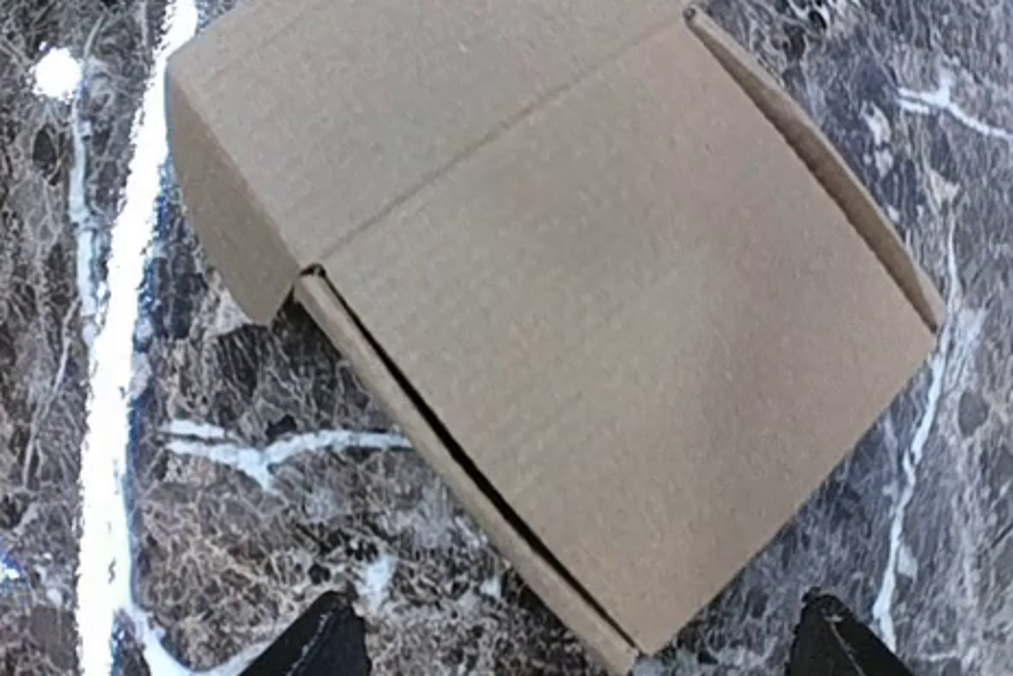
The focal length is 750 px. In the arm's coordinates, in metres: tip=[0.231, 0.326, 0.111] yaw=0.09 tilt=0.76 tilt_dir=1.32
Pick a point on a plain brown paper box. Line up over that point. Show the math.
Plain brown paper box: at (626, 299)
Going straight down, the gripper lands at: (517, 588)
Gap right in the picture ~ 0.021 m
Gap up in the picture ~ 0.056 m
Picture right, in the arm's axes = (cos(yaw), sin(yaw)) = (cos(0.09), sin(0.09)) = (0.996, 0.090)
Picture up, in the arm's axes = (-sin(yaw), cos(yaw)) = (-0.090, 0.996)
Move = gap right * picture right + gap up * picture up = 0.021 * (0.996, 0.090) + 0.056 * (-0.090, 0.996) = (0.016, 0.058) m
Goal = tip + move = (0.231, 0.326) + (0.016, 0.058) = (0.247, 0.384) m
Length of the move = sqrt(0.016**2 + 0.058**2) = 0.060 m
Lined up already (within 0.02 m)? 0.060 >= 0.02, so no
